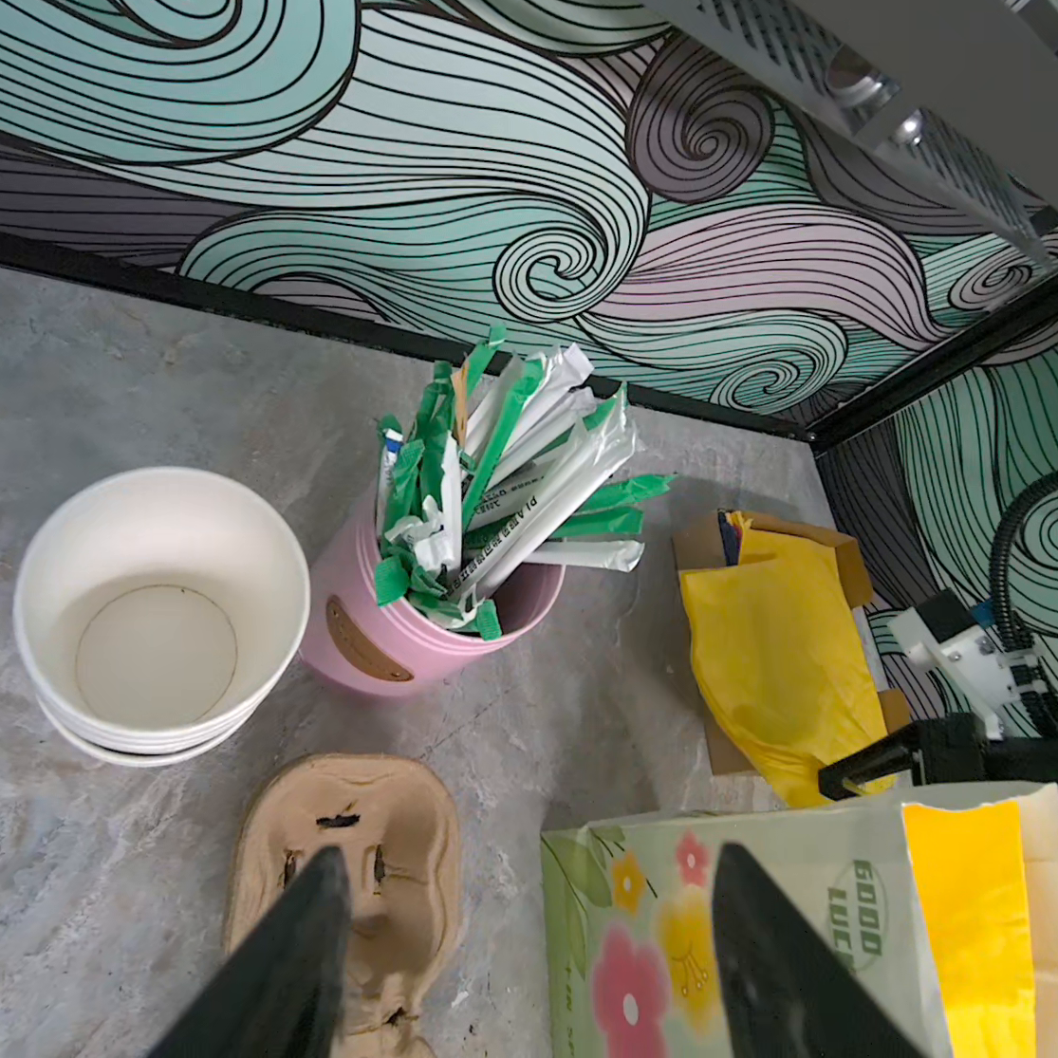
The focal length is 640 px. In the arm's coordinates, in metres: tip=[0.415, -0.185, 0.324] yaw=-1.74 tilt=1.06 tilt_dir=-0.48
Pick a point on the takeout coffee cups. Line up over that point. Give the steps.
Takeout coffee cups: pixel (160, 610)
Going straight down, the gripper lands at: (254, 889)
Gap right in the image ≈ -0.063 m
Gap up in the image ≈ 0.102 m
Image right, in the arm's axes = (cos(yaw), sin(yaw)) = (cos(-1.74), sin(-1.74)) = (-0.168, -0.986)
Image up, in the arm's axes = (-sin(yaw), cos(yaw)) = (0.986, -0.168)
Move = gap right × image right + gap up × image up = -0.063 × (-0.168, -0.986) + 0.102 × (0.986, -0.168) = (0.111, 0.045) m
Goal = tip + move = (0.415, -0.185) + (0.111, 0.045) = (0.526, -0.140) m
Distance to move = √(0.111² + 0.045²) = 0.120 m
Already lined up (within 0.02 m)? 0.120 ≥ 0.02, so no
